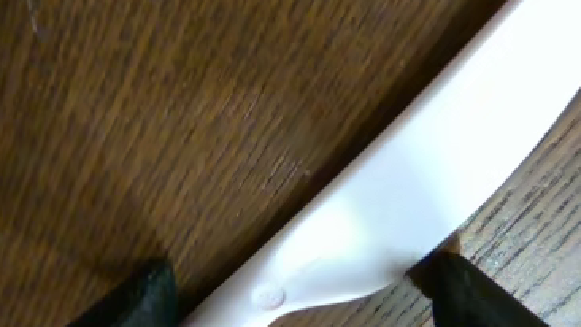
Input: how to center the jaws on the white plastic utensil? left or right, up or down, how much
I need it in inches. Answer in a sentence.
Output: In the plane perpendicular to the gripper's axis, the tool must move to align with the white plastic utensil by 0.9 inches to the right and 1.2 inches up.
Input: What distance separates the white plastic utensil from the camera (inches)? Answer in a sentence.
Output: The white plastic utensil appears at a camera distance of 3.1 inches.
